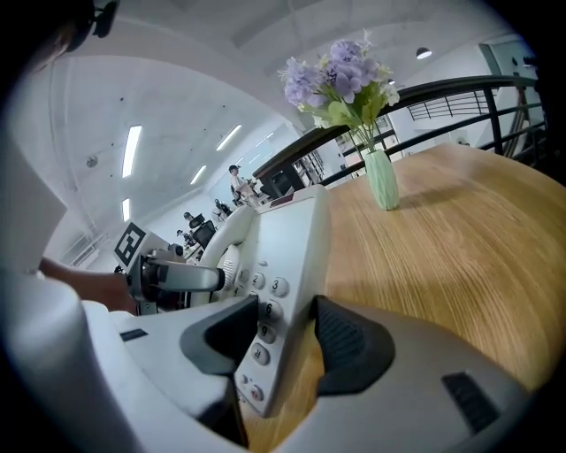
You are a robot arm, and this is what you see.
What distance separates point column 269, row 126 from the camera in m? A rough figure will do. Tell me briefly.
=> Along the camera's viewing axis, point column 269, row 126 is 4.1 m out.
